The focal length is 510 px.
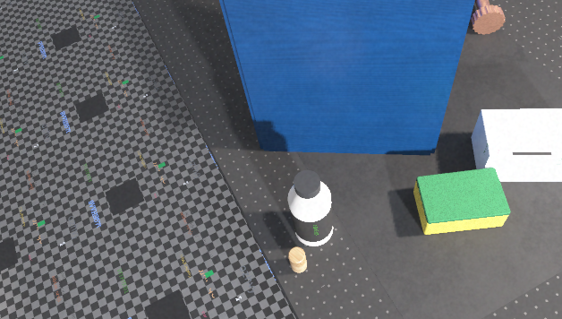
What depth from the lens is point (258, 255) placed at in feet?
4.274

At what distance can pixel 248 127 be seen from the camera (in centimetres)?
77.3

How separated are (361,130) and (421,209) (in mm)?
128

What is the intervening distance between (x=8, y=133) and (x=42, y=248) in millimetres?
458

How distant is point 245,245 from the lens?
1.320 meters

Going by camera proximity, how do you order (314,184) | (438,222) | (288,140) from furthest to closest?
(288,140), (438,222), (314,184)

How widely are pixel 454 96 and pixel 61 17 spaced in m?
1.618

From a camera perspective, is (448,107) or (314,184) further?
(448,107)

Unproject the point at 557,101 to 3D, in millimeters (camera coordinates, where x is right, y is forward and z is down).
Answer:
(399, 733, -83)

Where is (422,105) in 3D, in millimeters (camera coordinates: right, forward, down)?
(172, 616, -66)

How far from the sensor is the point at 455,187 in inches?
25.15

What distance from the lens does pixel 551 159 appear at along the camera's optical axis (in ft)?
2.050

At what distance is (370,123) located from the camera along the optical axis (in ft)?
2.163

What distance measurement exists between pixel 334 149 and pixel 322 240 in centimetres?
13.9

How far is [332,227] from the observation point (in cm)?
65.7

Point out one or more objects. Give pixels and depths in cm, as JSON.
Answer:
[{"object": "sponge", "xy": [460, 201], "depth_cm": 62.9}, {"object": "bolt", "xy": [486, 13], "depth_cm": 77.6}, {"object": "box", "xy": [538, 143], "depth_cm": 62.8}, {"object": "bottle", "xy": [310, 209], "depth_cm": 58.0}]

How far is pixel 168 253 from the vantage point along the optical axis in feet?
4.378
